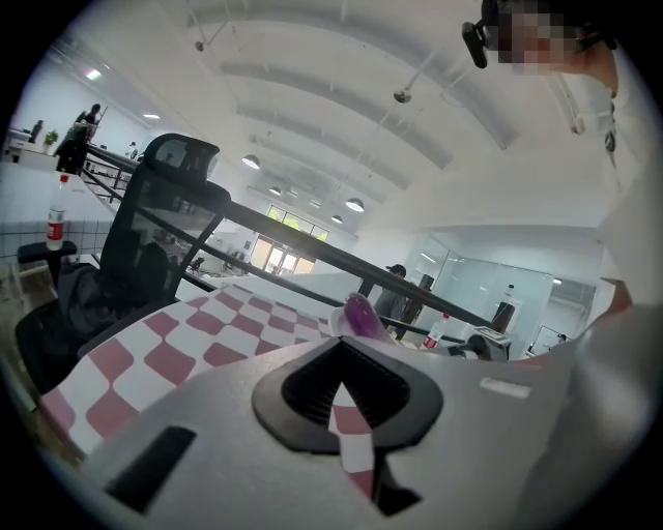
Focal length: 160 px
Identify whichever of the eggplant seen at column 358, row 312 and pixel column 354, row 281 lies farther from the camera.
=> Pixel column 354, row 281
How far is pixel column 478, row 215 located from the eggplant seen at column 358, row 312?
=> Around 2.76 m
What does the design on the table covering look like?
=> It has a wavy checkered pattern in dusty pink and white.
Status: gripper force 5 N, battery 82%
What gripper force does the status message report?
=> The gripper force is reported as 5 N.
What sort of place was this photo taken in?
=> It looks like a bright indoor workspace with a high white ceiling.
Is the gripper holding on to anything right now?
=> No, it looks empty
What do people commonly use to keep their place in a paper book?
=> A bookmark
